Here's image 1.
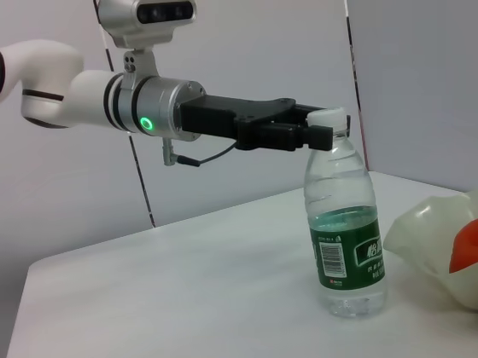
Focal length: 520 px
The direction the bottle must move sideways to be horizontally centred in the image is left.
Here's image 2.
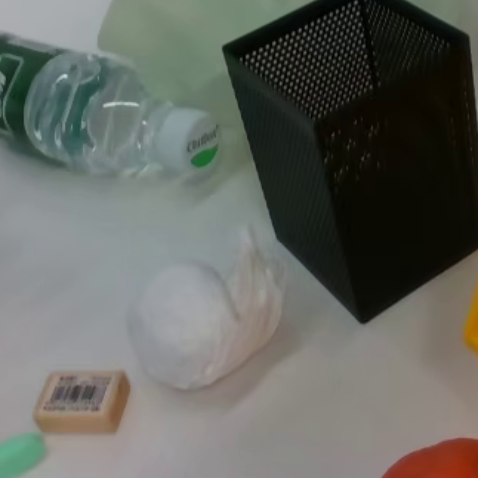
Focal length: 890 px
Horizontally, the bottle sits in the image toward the left.
